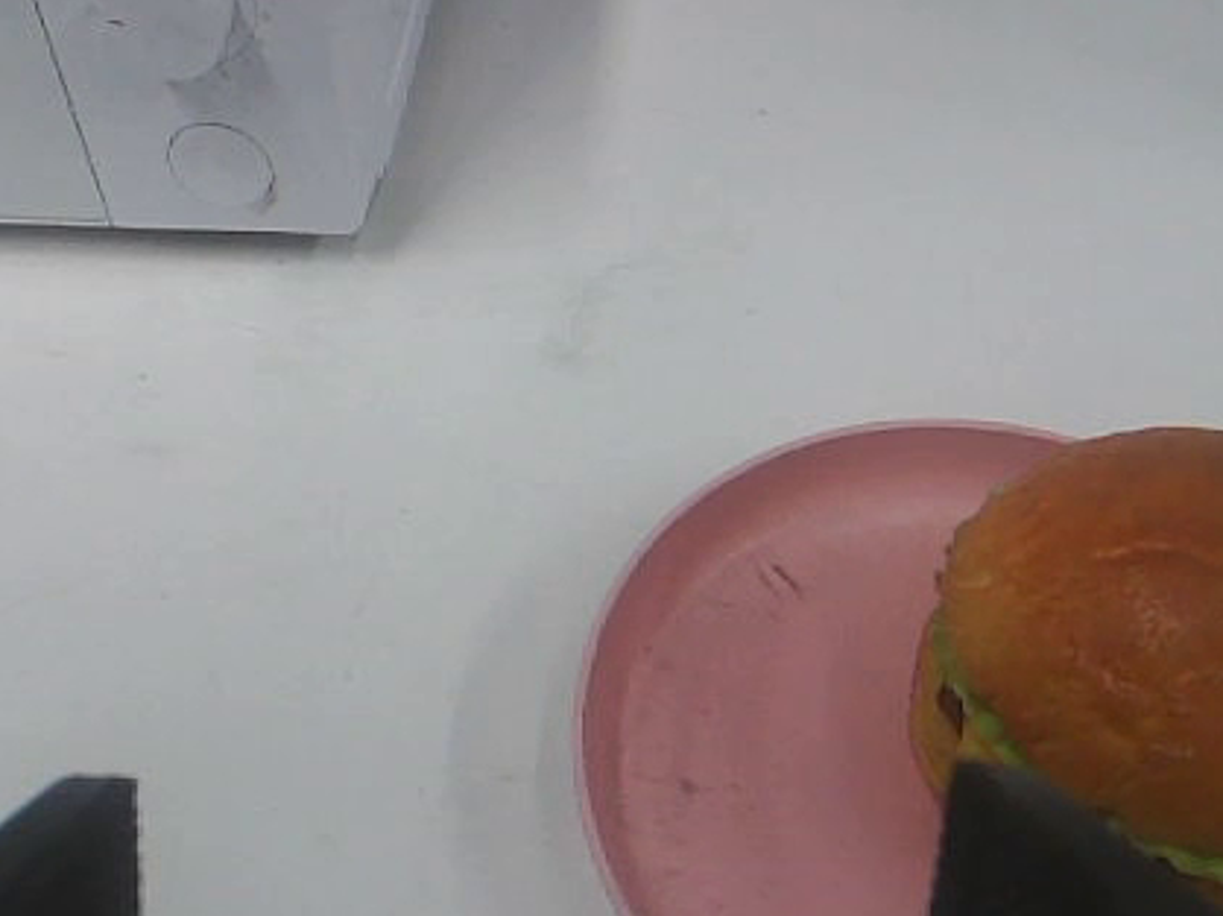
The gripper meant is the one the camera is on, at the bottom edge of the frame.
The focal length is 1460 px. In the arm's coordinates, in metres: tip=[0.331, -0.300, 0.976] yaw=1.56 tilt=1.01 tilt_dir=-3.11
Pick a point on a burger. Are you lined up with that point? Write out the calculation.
Burger: pixel (1195, 657)
Spot straight below the gripper: below the picture
Gap right in the picture ≈ 0.130 m
Gap up in the picture ≈ 0.106 m
Picture right, in the arm's axes = (cos(yaw), sin(yaw)) = (cos(1.56), sin(1.56)) = (0.011, 1.000)
Picture up, in the arm's axes = (-sin(yaw), cos(yaw)) = (-1.000, 0.011)
Move = gap right × picture right + gap up × picture up = 0.130 × (0.011, 1.000) + 0.106 × (-1.000, 0.011) = (-0.105, 0.131) m
Target = tip + move = (0.331, -0.300) + (-0.105, 0.131) = (0.226, -0.169) m
Distance to move = √((-0.105)² + 0.131²) = 0.168 m
Lined up (within 0.02 m)? 0.168 ≥ 0.02, so no
